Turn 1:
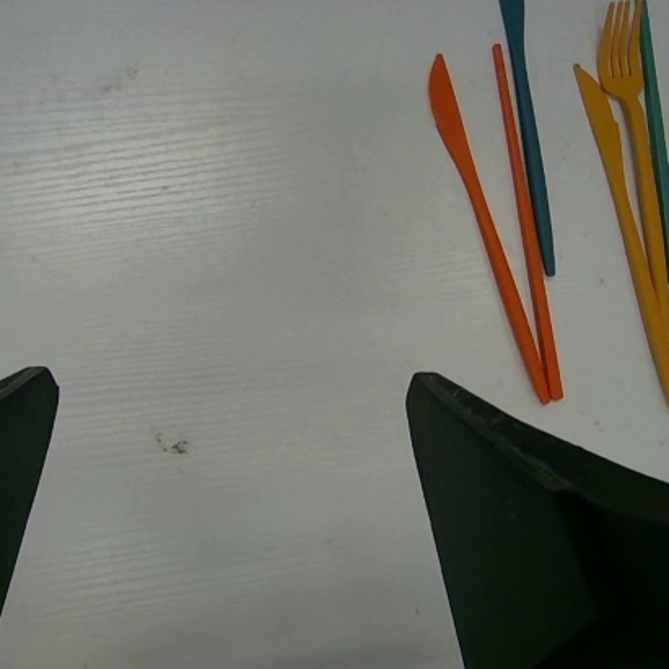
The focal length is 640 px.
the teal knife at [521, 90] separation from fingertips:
27 centimetres
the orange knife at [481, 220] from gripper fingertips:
22 centimetres
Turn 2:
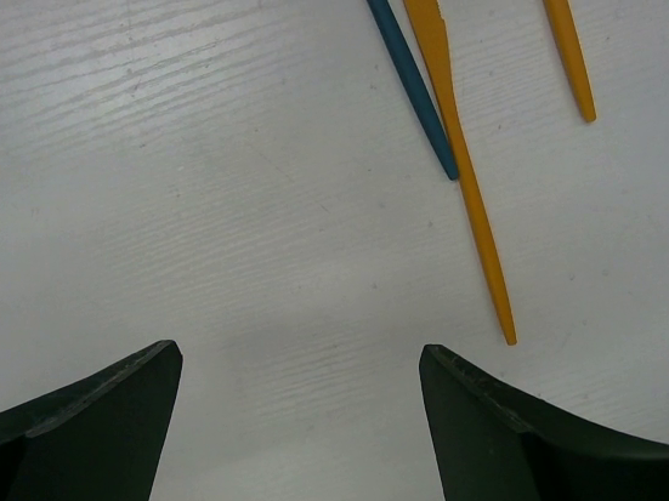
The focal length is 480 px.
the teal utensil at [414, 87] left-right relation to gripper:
Right
